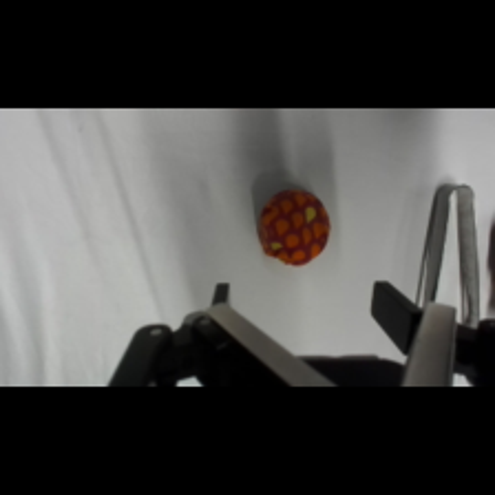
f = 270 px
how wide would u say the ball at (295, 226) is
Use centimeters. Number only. 5.9
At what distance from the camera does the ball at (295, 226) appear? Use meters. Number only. 0.218
